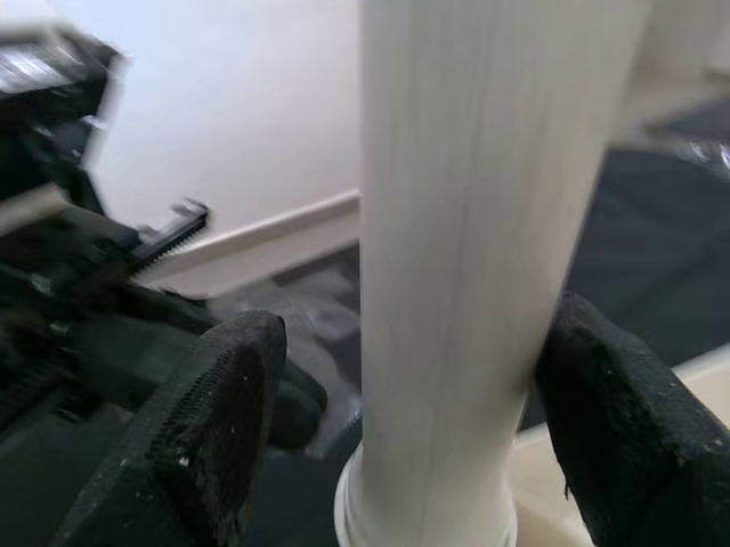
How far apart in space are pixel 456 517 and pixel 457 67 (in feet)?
0.295

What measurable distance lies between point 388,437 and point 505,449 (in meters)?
0.025

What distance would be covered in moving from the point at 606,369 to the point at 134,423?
0.068m

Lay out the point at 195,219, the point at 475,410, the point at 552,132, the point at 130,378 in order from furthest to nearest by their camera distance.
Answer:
the point at 195,219
the point at 130,378
the point at 475,410
the point at 552,132

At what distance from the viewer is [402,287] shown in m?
0.075

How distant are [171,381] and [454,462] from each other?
0.056 metres

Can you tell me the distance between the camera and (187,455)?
0.062 m

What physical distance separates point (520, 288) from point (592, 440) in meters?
0.026

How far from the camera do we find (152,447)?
0.061 metres

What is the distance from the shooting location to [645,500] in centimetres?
6.2

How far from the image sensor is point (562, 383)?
8.0 centimetres

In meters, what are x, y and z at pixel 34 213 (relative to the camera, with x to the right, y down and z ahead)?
(-0.101, -0.018, 0.145)

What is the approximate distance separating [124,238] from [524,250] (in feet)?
0.439

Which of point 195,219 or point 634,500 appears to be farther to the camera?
point 195,219

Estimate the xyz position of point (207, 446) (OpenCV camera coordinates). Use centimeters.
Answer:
(-2.1, 2.4, 6.4)

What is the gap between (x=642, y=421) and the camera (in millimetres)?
62

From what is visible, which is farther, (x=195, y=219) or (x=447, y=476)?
(x=195, y=219)

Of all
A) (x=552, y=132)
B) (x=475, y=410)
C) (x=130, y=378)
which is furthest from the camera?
(x=130, y=378)

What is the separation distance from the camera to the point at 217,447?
0.067 m

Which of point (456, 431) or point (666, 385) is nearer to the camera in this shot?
point (666, 385)

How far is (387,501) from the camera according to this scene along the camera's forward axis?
0.333 feet

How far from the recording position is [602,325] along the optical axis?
78 mm

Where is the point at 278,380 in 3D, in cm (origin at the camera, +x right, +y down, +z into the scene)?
(-1.7, 2.2, 9.6)
